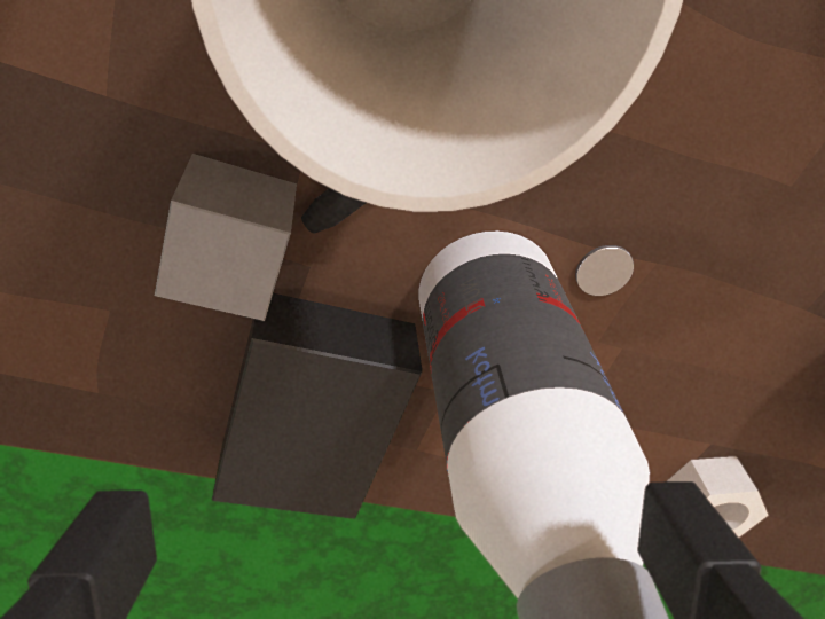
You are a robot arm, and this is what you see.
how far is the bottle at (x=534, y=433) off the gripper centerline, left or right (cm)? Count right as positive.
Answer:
3.1
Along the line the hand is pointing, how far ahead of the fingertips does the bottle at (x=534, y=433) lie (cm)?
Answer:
2.8
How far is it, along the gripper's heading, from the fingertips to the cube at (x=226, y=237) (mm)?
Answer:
72
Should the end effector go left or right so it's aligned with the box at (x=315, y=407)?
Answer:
left
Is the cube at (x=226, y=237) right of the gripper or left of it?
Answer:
left
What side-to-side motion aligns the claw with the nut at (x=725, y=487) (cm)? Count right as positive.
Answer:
14.8
